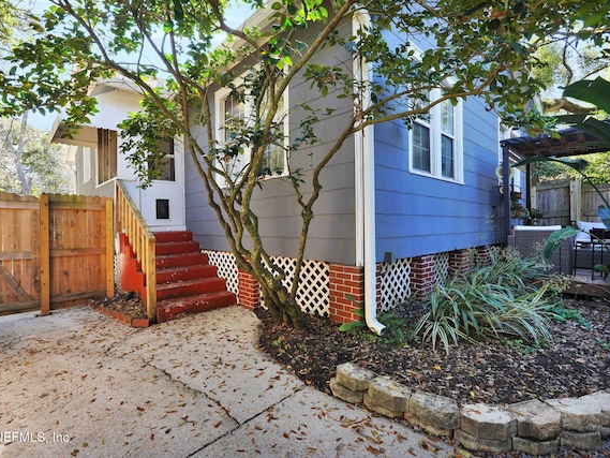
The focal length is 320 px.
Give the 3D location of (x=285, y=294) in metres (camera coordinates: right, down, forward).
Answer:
(-0.24, 0.78, 3.78)

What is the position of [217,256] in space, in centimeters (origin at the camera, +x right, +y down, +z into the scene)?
(-166, 52, 591)

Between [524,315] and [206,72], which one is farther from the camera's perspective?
[206,72]

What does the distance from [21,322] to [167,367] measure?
10.6 ft

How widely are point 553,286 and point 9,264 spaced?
26.6 ft

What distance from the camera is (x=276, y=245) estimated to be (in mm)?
4854

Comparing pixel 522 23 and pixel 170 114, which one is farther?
pixel 170 114

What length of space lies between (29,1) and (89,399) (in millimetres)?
7277

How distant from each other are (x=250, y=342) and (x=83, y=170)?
410 inches

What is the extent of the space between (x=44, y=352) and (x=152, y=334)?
1124 millimetres

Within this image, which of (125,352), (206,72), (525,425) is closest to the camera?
(525,425)

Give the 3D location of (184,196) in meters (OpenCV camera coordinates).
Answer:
(-2.65, -0.71, 6.90)

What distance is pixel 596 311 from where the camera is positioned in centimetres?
436

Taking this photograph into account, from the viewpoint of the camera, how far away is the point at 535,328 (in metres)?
3.52

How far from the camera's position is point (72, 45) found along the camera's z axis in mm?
3273

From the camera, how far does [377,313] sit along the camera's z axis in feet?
13.3

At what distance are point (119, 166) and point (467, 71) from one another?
6.24 meters

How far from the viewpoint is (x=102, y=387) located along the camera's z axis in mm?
2729

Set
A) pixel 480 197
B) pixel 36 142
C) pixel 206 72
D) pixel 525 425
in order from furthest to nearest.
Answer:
pixel 36 142, pixel 480 197, pixel 206 72, pixel 525 425

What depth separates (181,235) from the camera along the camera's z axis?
6465 millimetres

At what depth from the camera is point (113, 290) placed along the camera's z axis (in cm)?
579

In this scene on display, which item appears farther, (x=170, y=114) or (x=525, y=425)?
(x=170, y=114)

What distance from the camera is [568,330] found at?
12.1 feet
